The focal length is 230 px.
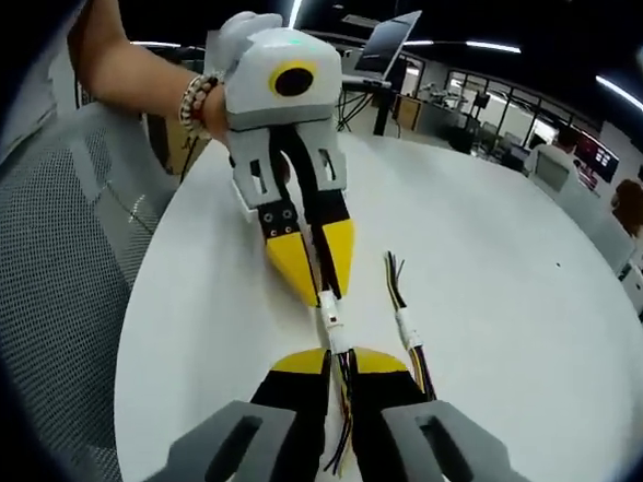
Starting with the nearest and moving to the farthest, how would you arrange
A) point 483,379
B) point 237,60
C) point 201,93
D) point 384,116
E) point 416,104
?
point 237,60, point 483,379, point 201,93, point 384,116, point 416,104

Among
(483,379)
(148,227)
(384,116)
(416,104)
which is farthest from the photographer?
(416,104)

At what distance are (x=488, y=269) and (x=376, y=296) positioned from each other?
0.157 meters

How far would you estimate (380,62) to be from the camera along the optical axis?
487mm

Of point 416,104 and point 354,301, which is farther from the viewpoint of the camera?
point 416,104

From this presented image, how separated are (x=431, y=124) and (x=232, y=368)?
5055 mm

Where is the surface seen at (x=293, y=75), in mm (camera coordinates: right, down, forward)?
(-17, -95, 108)

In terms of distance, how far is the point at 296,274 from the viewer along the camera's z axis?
0.451 feet

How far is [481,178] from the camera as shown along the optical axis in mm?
479

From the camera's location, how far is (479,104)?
2984mm

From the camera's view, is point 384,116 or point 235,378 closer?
point 235,378

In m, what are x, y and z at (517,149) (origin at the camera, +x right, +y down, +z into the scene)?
(3.452, -1.699, 2.778)

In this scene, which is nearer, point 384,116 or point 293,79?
point 293,79

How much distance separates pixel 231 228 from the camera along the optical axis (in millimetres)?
226

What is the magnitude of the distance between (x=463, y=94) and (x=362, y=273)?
19.457 feet

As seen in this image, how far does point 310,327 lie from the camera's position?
0.157m

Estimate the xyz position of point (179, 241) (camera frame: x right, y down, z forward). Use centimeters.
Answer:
(-14.4, -0.1, 20.5)

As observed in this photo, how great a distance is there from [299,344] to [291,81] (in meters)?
0.166

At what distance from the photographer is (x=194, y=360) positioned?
4.89 inches

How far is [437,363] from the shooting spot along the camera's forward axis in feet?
0.454

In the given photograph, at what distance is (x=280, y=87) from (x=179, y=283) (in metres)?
0.167

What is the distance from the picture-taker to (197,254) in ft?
0.642

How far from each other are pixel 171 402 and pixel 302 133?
0.679ft
